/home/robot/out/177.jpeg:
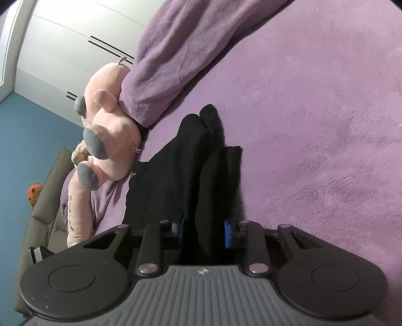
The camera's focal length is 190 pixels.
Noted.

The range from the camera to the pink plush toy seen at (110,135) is 46.1 centimetres.
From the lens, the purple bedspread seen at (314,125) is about 11.4 centimetres away.
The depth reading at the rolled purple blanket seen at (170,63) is 35.6 centimetres.
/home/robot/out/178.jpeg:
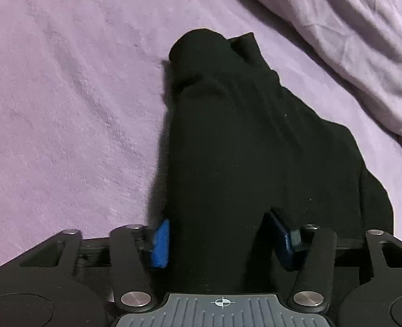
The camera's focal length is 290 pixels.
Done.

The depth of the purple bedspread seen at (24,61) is 14.0 centimetres.
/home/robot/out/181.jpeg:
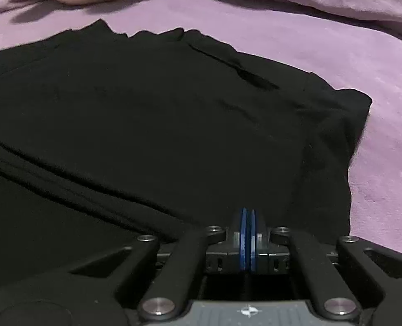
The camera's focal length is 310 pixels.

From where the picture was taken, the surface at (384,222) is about 15.0 centimetres away.
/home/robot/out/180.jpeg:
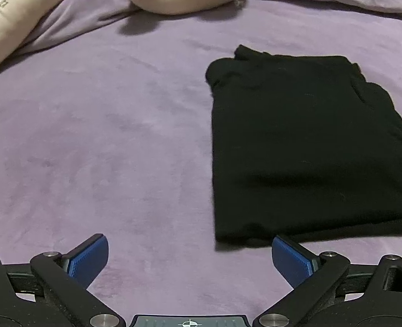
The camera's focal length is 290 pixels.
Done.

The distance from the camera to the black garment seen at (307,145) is 26.8 centimetres.
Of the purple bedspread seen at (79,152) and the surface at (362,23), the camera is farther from the surface at (362,23).
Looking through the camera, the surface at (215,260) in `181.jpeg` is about 9.3 centimetres away.
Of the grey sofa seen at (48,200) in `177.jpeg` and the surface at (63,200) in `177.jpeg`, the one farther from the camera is the grey sofa seen at (48,200) in `177.jpeg`.
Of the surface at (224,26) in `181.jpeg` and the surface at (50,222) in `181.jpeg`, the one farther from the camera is the surface at (224,26) in `181.jpeg`.
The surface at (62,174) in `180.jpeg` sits 31.8 centimetres from the camera.
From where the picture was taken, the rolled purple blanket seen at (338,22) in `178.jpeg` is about 36.5 centimetres away.
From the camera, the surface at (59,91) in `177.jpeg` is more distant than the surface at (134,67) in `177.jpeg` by 131.9 centimetres.
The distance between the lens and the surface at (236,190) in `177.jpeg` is 14.9 centimetres.
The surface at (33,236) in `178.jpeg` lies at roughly 10.9 centimetres from the camera.
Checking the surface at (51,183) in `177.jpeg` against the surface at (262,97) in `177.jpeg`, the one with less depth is the surface at (262,97) in `177.jpeg`.
